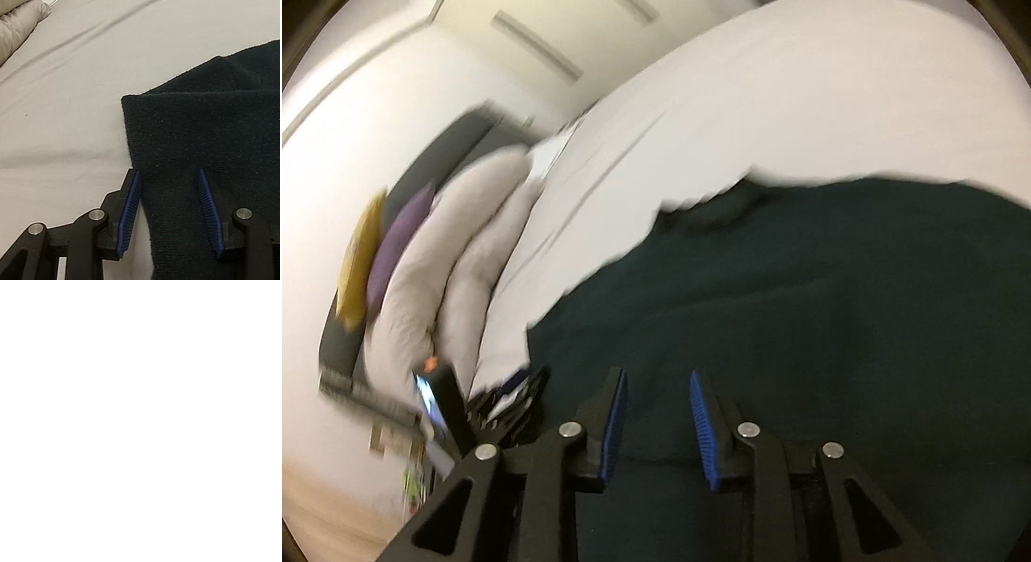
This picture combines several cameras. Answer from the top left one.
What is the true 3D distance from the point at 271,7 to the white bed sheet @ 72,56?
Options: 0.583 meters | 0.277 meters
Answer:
0.277 meters
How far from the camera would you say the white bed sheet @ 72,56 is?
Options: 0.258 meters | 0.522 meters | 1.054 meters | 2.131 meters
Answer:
0.258 meters
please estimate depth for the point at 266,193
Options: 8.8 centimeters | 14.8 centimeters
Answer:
8.8 centimeters
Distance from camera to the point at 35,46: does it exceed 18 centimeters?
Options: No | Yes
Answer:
Yes
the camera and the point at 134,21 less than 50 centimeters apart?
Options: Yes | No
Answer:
Yes
